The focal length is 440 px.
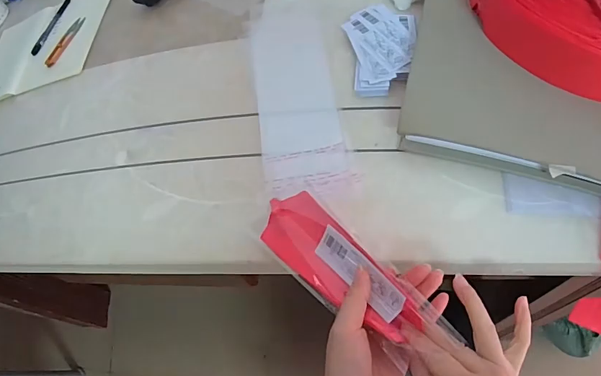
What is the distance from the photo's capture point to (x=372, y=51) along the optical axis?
0.47 meters

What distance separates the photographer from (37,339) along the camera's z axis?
4.164ft

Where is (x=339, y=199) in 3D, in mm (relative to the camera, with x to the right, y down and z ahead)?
(37, 11, 419)

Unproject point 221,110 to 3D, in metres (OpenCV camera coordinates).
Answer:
(-0.088, -0.089, 0.489)

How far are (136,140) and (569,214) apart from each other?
477 millimetres

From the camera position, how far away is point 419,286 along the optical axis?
0.34 meters

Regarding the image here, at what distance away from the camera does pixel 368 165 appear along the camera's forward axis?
0.43 m

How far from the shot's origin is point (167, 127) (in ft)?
1.62

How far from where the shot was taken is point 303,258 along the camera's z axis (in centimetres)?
38.0

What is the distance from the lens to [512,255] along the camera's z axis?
14.60 inches

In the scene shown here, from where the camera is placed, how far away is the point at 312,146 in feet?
1.46

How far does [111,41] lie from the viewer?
0.59 metres

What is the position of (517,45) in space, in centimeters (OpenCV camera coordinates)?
(22.0, -15.7, 40.6)
